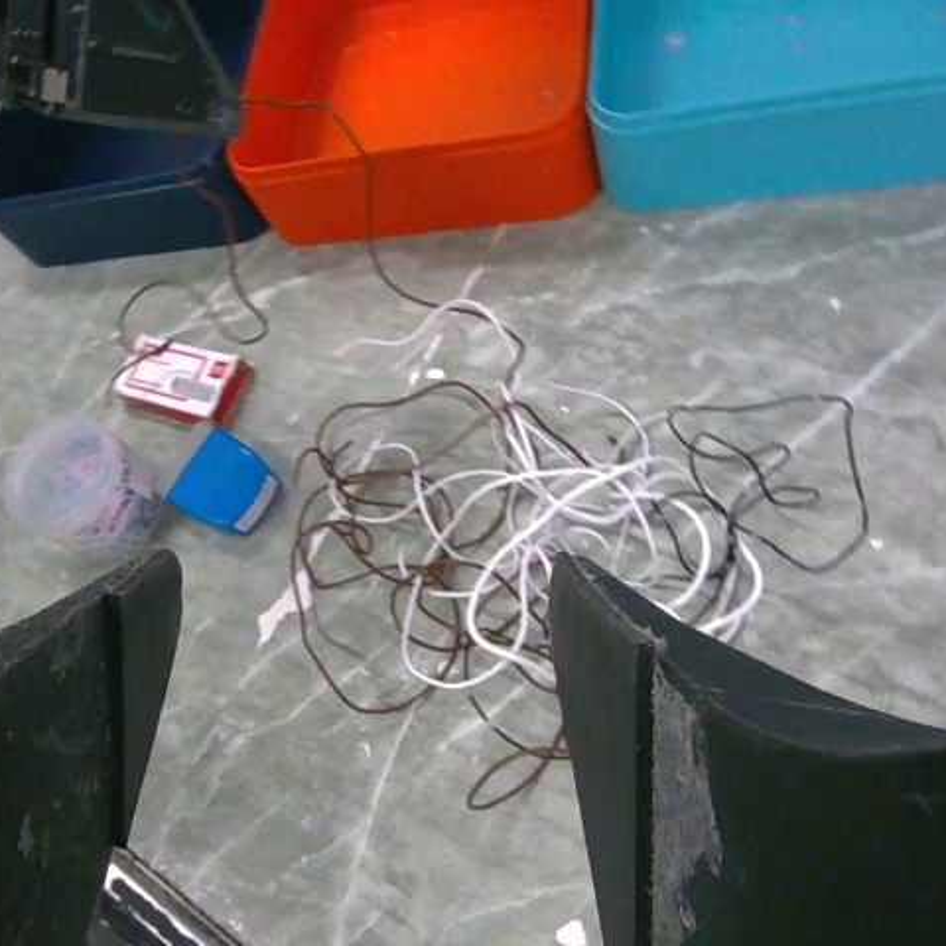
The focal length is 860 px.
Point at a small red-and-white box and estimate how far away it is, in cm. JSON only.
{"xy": [186, 383], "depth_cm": 44.6}
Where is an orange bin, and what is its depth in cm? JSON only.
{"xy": [446, 77], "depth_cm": 49.5}
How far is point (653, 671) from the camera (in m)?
0.09
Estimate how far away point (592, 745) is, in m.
0.12
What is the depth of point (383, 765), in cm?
34.7
